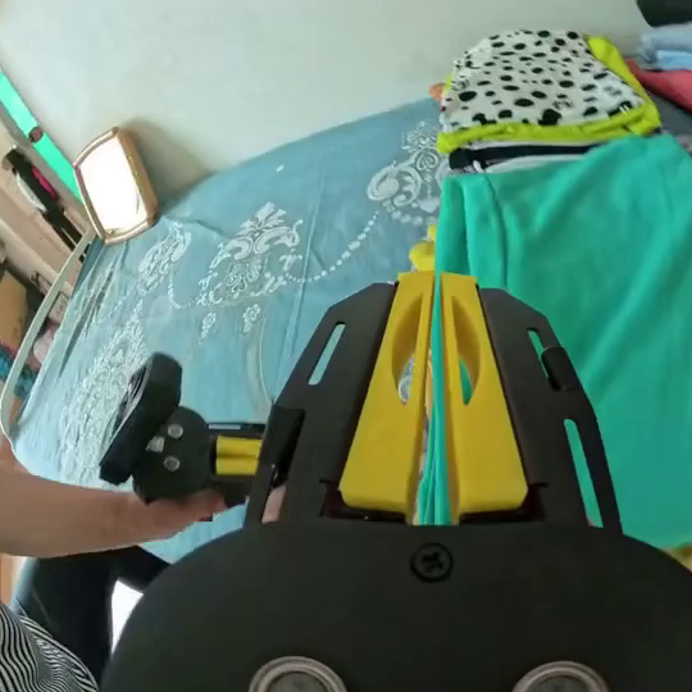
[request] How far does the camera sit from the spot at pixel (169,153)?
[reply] Estimated at 107.2cm.
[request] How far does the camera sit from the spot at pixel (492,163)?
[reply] Estimated at 45.4cm.
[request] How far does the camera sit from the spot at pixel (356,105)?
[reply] Estimated at 82.4cm.
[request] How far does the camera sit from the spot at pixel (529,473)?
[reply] Estimated at 6.1cm.
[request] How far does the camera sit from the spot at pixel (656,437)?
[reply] Estimated at 19.1cm.
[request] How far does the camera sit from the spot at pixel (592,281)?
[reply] Estimated at 25.0cm.
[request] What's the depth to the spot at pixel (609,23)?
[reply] Estimated at 43.9cm.
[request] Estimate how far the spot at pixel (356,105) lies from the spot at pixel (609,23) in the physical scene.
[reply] I'd say 68.8cm.
